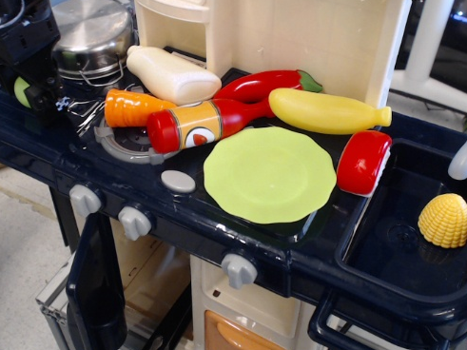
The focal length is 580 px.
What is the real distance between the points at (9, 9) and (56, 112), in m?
0.11
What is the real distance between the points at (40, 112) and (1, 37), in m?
0.07
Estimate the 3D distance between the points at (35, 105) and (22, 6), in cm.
8.2
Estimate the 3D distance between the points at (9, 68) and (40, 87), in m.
0.06
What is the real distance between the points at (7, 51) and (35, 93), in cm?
3.8
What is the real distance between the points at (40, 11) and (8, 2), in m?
0.03
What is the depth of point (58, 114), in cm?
49.7
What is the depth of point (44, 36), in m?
0.45
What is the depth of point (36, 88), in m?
0.45
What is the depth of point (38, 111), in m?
0.47
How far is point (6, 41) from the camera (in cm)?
42.3
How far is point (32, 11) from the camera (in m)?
0.43
